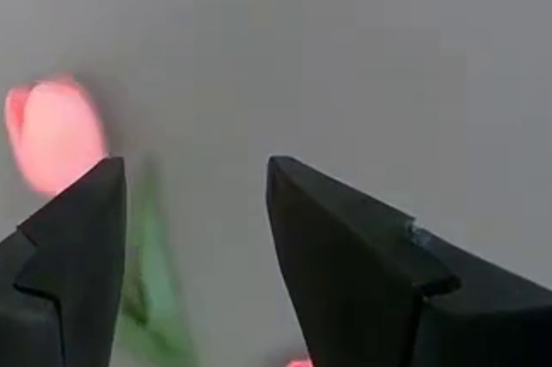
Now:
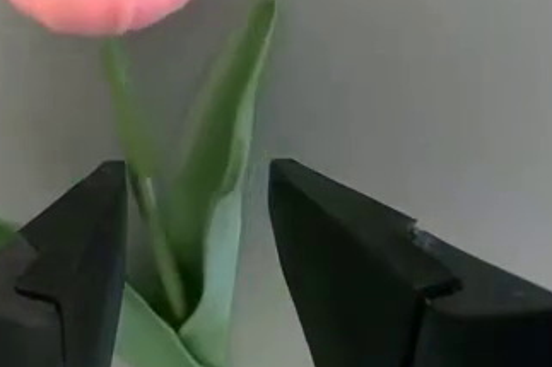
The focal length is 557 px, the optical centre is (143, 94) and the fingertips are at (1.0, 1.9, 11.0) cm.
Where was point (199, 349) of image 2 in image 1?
[165, 340]
